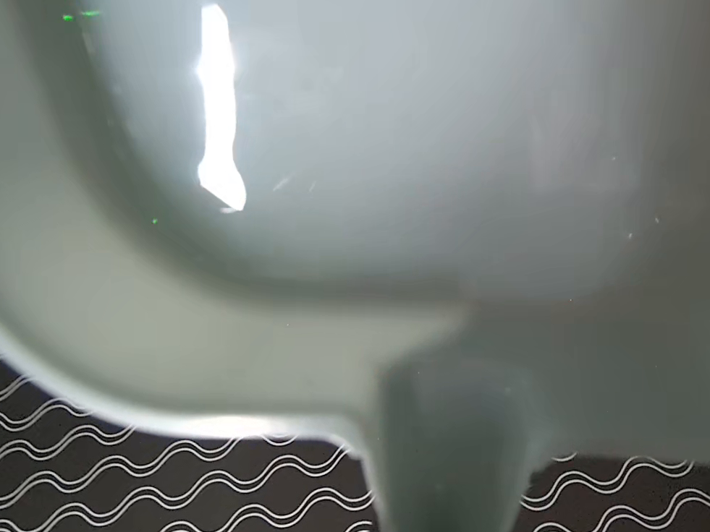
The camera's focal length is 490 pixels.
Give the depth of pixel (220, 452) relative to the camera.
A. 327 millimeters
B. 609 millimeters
B.
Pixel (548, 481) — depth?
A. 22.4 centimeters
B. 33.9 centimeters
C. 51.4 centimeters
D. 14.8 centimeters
C.
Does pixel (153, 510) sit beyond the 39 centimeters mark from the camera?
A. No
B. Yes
B.
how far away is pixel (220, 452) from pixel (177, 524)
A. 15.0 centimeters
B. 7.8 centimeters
B.
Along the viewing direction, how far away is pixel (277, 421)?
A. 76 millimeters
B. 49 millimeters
A.
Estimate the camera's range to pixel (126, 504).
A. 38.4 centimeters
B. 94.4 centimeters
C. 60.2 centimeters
C.
